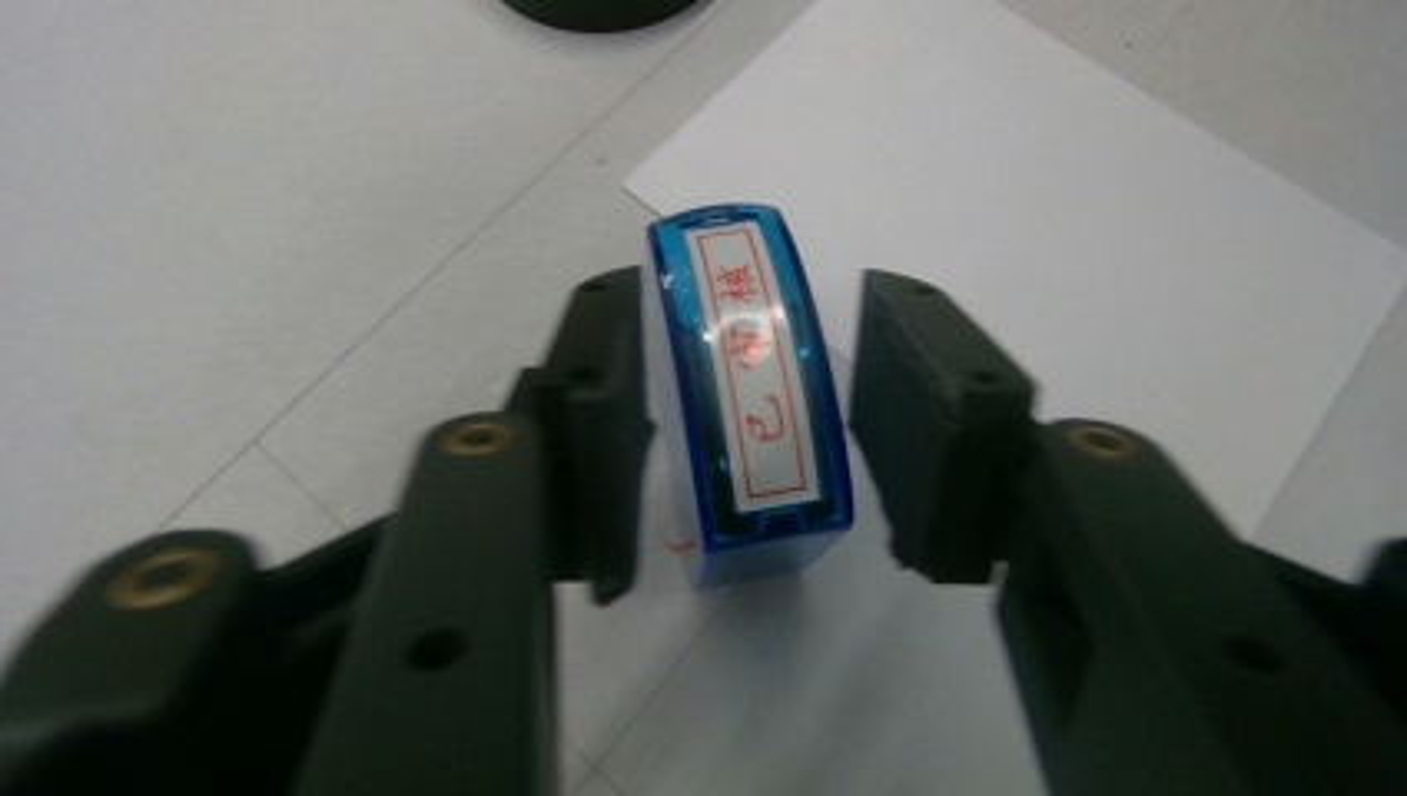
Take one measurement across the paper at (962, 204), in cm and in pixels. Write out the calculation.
True size ≈ 14.8 cm
Edges: (745, 72), (1320, 422)
Size in the image = √((1320 - 745)² + (422 - 72)²) = 673 px
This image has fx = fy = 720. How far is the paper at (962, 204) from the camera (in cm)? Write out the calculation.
Distance = focal length · true size / size in the image = 720 · 14.8 / 673 = 15.8 cm
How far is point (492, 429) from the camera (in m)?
0.079
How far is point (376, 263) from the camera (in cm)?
15.7
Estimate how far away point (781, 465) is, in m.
0.088
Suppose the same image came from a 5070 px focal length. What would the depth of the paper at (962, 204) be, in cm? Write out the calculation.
Distance = focal length · true size / size in the image = 5070 · 14.8 / 673 = 111.5 cm
